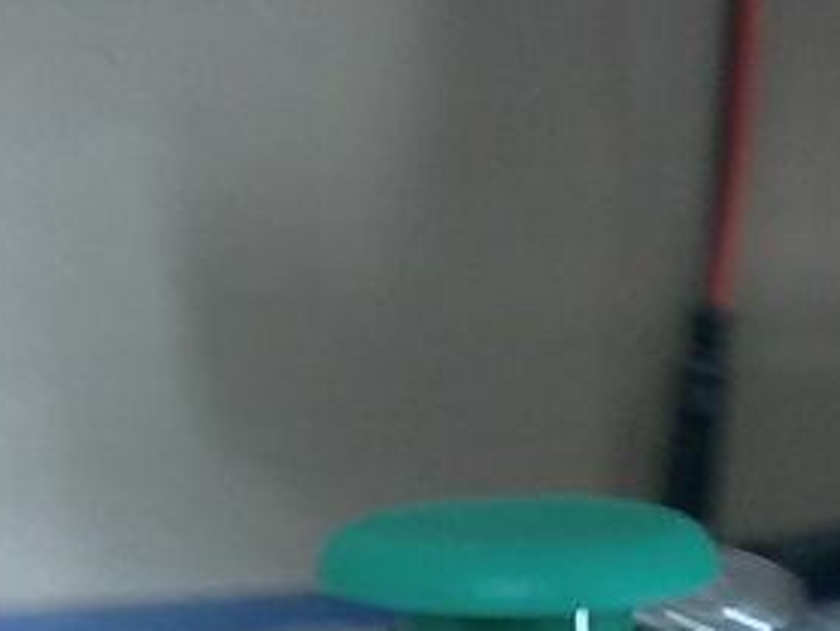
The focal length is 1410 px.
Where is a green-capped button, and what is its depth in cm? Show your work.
Position in the image: (526, 587)
Endpoints: (325, 585), (695, 585)
Span in the image = 695 - 325 = 370 px
Actual span ≈ 3.9 cm
Distance from the camera = focal length · actual span / span in the image = 1410 · 3.9 / 370 = 14.9 cm
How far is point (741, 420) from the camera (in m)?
0.258
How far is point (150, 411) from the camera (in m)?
0.246
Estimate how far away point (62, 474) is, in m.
0.248
